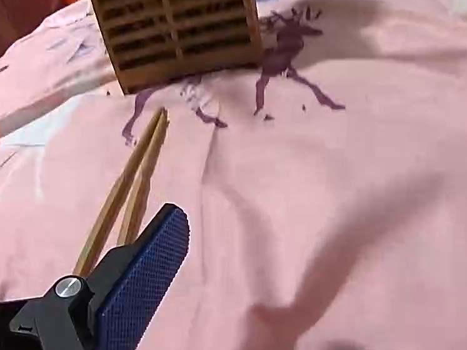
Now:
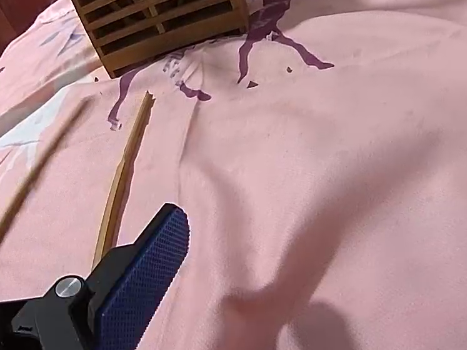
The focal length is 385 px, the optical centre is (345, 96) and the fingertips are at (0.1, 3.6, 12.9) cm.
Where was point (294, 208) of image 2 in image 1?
[312, 234]
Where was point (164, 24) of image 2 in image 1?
[182, 49]
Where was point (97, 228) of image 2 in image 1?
[114, 237]
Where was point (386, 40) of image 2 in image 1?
[395, 88]
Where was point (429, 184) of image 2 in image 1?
[433, 220]
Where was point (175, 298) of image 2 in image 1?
[199, 305]
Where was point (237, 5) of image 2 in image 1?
[255, 39]
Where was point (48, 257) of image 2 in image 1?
[56, 260]
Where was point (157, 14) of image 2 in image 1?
[178, 38]
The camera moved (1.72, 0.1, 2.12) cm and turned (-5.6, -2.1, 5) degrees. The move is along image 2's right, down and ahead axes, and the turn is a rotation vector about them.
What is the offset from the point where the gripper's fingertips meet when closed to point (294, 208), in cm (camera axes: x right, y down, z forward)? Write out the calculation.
Match in image 1: (312, 234)
Lens distortion: small
With the camera's turn undone = (312, 234) rotated by (5.6, 2.1, -5) degrees = (337, 194)
Shift in x = 337 - 294 = 43 px
Pixels from centre = 337 - 345 = -8 px
Depth = (focal length * move right - pixels from centre * move ahead) / shift = (385 * 1.72 - (-8) * 2.12) / 43 = (662.2 - (-16.96)) / 43 = 679.16 / 43 = 15.8 cm
Right of the camera = (x - centre x) * depth / focal length = (294 - 345) * 15.8 / 385 = -2.1 cm
Down from the camera = (y - centre y) * depth / focal length = (208 - 96) * 15.8 / 385 = 4.6 cm
Offset = (right, down, depth) - fingertips = (-2.1, 4.6, 15.8) - (0.1, 3.6, 12.9) = (-2.2, 1.0, 2.9) cm
Between the fingers? no
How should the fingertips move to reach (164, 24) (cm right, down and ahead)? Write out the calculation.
Match in image 1: (182, 49)
Lens distortion: too large to triangulate
Depth ≈ 29.8 cm
Right of the camera ≈ -15.4 cm
Down from the camera ≈ -6.2 cm
Offset = (right, down, depth) - fingertips = (-15.4, -6.2, 29.8) - (0.1, 3.6, 12.9) = (-15.5, -9.8, 16.9) cm
Between the fingers? no
